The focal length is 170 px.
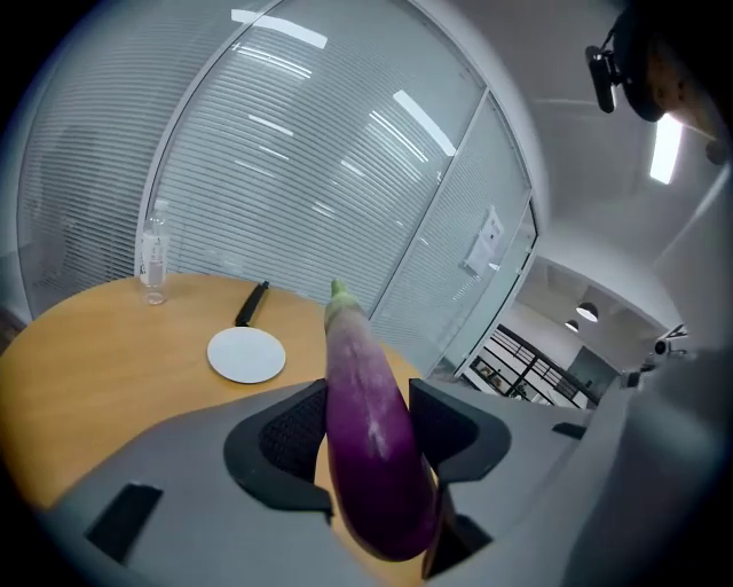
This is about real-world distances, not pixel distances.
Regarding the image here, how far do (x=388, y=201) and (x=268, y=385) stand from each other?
76.7cm

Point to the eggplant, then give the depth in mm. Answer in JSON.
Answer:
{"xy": [364, 428], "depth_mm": 71}

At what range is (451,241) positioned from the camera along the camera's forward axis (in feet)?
3.157

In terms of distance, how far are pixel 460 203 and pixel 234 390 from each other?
3.977 feet

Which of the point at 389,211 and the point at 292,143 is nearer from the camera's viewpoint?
the point at 292,143

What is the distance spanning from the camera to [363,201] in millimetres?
655

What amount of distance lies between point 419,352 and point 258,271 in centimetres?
127.8

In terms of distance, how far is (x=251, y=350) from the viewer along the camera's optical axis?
31.1 cm

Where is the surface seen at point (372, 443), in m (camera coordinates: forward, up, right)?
(0.066, -0.070, 0.003)

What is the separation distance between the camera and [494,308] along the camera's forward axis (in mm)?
1841

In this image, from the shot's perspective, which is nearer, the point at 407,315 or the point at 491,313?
the point at 407,315

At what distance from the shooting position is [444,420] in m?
0.065

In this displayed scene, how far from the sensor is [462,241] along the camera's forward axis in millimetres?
999

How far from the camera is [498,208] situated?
103.0cm

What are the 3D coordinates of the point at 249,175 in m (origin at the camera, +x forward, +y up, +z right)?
(0.439, 0.388, -0.385)

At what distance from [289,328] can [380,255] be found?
1.748 feet

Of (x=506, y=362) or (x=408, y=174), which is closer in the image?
(x=408, y=174)

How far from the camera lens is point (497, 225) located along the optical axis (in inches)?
43.32

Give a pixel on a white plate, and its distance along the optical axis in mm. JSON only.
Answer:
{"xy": [245, 353], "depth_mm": 297}
